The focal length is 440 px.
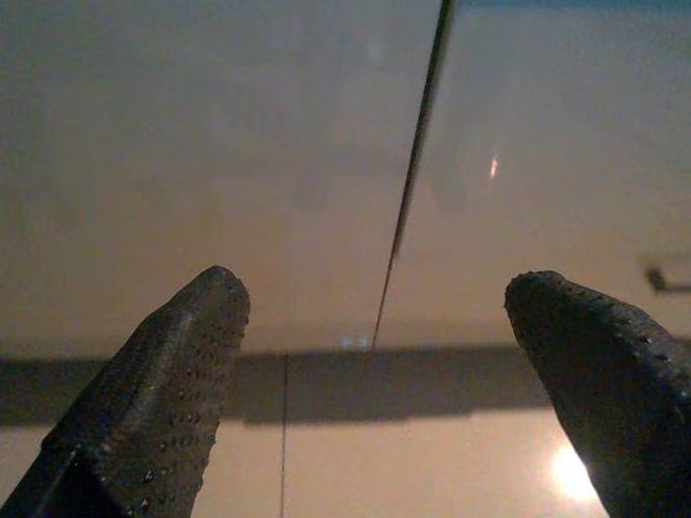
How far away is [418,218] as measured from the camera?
0.426m

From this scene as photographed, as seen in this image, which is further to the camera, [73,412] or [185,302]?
[185,302]

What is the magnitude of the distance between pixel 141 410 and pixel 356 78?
273mm

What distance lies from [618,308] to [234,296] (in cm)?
7.4

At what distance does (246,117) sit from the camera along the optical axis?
312 millimetres

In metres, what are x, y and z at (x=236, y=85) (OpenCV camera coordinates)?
(-0.078, -0.117, 0.291)

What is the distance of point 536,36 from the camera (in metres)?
0.270

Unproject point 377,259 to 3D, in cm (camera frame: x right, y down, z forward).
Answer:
(2.7, 0.0, 48.7)

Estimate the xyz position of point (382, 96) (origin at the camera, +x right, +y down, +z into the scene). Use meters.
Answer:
(0.021, -0.114, 0.304)

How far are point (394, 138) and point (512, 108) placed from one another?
88 millimetres

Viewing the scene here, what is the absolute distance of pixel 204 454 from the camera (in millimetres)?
79

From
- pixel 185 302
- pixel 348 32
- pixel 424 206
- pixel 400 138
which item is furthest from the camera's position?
pixel 424 206

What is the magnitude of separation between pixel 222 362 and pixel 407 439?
0.727 meters

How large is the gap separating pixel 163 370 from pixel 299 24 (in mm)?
248

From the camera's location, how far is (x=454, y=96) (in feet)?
1.006

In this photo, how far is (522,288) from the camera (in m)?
0.099

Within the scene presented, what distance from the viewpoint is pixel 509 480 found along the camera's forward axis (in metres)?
0.719

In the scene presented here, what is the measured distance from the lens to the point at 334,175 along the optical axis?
0.370 meters

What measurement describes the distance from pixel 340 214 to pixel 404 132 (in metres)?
0.111

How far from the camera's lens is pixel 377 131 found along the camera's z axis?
0.331 meters

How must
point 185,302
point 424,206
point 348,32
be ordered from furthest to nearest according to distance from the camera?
point 424,206, point 348,32, point 185,302

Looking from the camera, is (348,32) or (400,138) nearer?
(348,32)

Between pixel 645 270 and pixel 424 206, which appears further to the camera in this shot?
pixel 645 270
